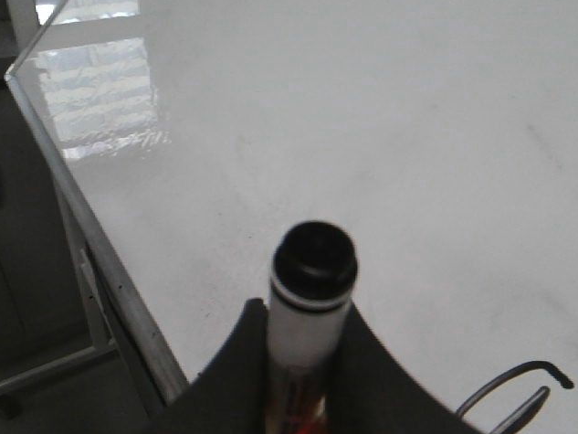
Tell me how much more distant the point at x=208, y=92 is than the point at x=524, y=375.
a: 13.9 in
b: 3.1 in
c: 8.5 in
d: 5.2 in
c: 8.5 in
How far does the camera sit from the point at x=118, y=18?
a: 22.9 in
b: 12.5 in
a: 22.9 in
What's the z-distance of the point at x=329, y=71 from the camera?
a: 7.4 in
b: 13.2 in
c: 4.1 in
b: 13.2 in
What's the z-distance of the point at x=551, y=252 from the camera?
a: 8.3 in
b: 3.8 in
c: 39.8 in
d: 18.2 in
a: 8.3 in
The point at x=81, y=172 and the point at x=423, y=50: which is further from the camera?
a: the point at x=81, y=172
b: the point at x=423, y=50
a: the point at x=81, y=172
